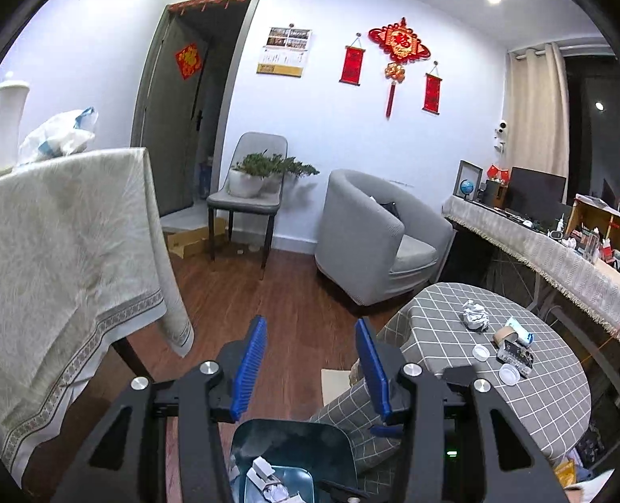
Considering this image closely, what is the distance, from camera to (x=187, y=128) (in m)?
2.055

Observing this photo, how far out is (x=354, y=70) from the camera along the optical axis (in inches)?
53.36

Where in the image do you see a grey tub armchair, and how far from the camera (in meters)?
[377,242], 1.039 meters

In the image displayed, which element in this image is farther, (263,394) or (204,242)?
(204,242)

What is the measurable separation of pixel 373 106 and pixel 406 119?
25.8cm

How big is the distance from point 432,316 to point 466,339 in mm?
78

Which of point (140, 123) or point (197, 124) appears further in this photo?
point (197, 124)

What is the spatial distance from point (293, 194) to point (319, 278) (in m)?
0.627

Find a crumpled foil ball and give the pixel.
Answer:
[474,314]

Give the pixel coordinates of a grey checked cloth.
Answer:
(524, 394)

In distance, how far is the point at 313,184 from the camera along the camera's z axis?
1.689m

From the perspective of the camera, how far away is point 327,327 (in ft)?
3.662

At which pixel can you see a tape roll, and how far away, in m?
(504,336), 0.303 m

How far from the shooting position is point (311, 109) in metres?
1.479

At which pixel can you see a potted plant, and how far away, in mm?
[247,194], 1357 mm

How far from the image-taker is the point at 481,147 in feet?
5.011

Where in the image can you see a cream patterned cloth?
(65, 250)

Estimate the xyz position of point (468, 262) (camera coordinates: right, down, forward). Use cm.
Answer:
(123.2, 7.6, 162.2)

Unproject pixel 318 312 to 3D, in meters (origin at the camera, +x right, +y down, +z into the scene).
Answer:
(0.044, 0.307, 1.205)

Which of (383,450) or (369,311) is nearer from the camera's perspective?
(383,450)

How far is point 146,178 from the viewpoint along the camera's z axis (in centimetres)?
31.9

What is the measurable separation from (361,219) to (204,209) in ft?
6.492

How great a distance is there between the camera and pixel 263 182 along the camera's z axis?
60.33 inches
